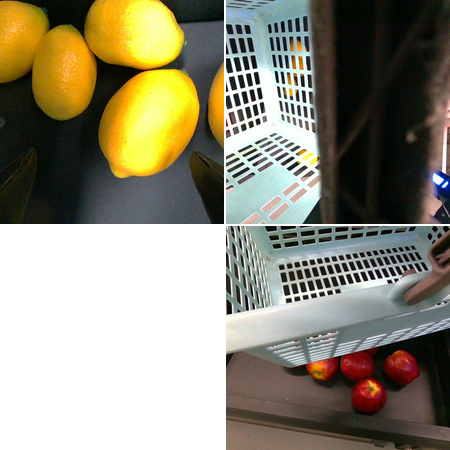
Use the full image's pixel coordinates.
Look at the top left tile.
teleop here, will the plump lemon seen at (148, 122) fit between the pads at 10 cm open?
yes
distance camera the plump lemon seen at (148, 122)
4.6 in
